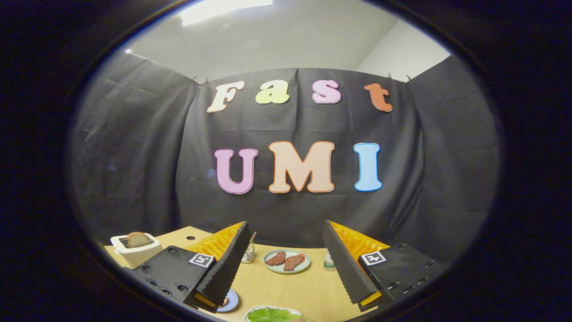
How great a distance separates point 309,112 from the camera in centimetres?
76.4

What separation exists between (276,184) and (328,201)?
11.51 inches

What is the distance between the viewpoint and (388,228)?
62.8cm

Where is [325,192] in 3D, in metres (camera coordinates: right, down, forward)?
(0.184, 0.154, 0.726)

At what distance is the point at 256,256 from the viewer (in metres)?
0.551

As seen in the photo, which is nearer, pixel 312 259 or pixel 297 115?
pixel 312 259

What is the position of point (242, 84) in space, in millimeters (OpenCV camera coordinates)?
(-341, -679, 864)

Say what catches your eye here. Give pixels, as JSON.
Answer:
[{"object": "wooden bench", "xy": [286, 290]}, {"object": "greens", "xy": [270, 314]}]

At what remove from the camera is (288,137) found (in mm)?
772

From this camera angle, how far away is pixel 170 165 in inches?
31.98

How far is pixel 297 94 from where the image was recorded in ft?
2.569

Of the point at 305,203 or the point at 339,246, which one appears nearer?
the point at 339,246

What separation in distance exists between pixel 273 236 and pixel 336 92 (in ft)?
3.438

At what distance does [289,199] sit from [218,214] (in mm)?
487

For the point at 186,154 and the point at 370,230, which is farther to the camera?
the point at 186,154

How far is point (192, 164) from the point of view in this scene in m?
0.863

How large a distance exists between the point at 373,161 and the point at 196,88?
5.085ft

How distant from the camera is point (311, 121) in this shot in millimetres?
759
